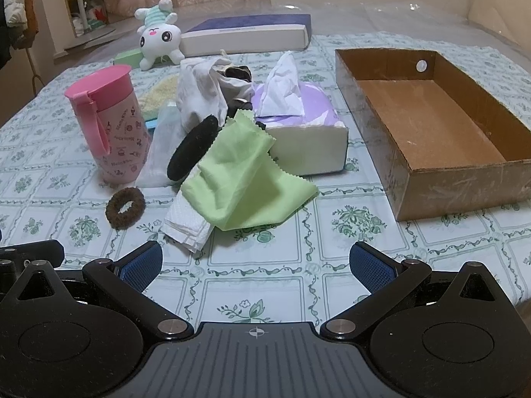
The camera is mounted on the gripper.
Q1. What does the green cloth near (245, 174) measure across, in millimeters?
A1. Around 84 mm, I'd say.

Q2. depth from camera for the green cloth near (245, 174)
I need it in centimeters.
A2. The green cloth near (245, 174) sits about 25.0 cm away.

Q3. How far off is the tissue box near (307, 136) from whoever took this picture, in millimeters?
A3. Depth: 283 mm.

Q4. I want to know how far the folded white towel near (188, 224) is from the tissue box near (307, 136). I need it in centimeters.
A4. Around 14.4 cm.

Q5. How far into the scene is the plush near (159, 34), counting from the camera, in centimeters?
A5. It's 64.2 cm away.

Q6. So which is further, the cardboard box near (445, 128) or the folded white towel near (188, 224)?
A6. The cardboard box, I'd say.

